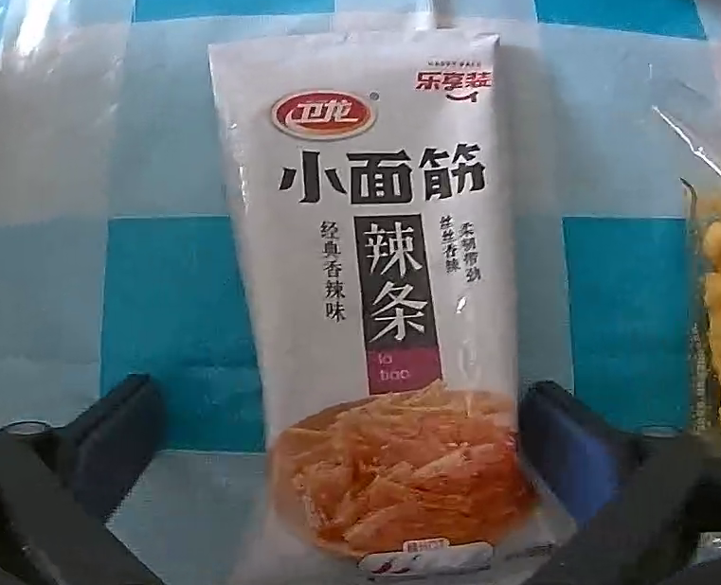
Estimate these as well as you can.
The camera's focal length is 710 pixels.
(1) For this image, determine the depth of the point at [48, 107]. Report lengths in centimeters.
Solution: 17.9
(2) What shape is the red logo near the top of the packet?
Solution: Oval
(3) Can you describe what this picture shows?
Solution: A white snack packet with Chinese writing and a picture of reddish-orange strips lies on a blue and white checked surface, between two dark gripper fingers, with part of another package at the right edge.
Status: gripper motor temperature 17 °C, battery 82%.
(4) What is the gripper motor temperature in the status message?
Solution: 17 °C
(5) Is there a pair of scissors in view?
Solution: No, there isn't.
